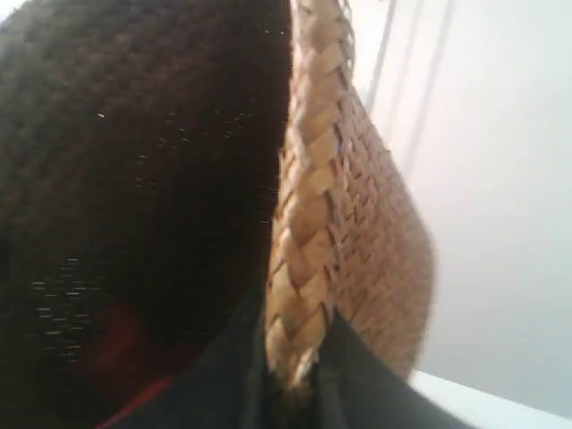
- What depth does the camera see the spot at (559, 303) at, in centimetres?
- About 80.9 centimetres.
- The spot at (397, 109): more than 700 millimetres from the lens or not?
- Yes
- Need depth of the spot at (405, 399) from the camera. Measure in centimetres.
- I'd estimate 6.8 centimetres.
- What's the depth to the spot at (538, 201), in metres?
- It's about 0.815 metres away.
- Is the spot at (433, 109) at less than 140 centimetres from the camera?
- Yes
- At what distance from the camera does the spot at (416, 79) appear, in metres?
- Looks like 0.923 metres.
